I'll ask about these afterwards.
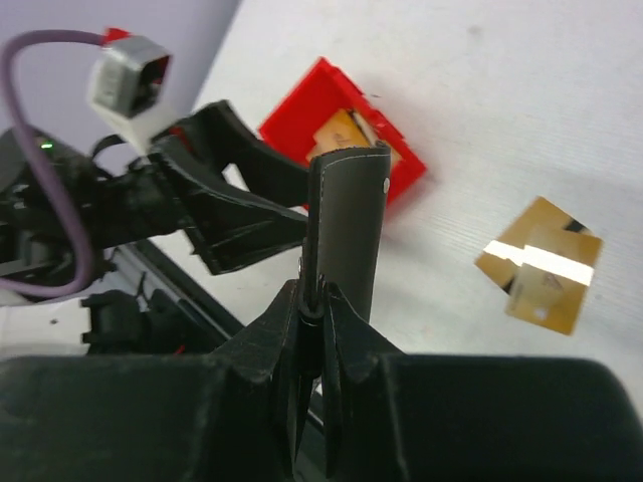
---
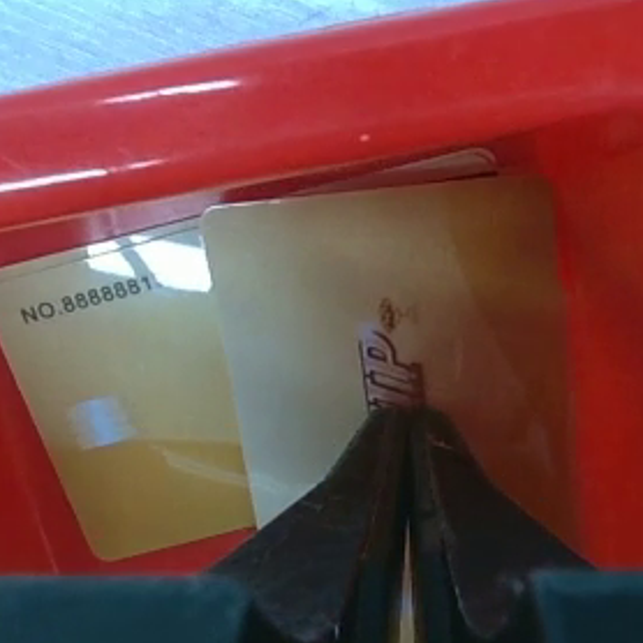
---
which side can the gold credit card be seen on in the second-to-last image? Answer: Right.
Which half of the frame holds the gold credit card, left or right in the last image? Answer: Left.
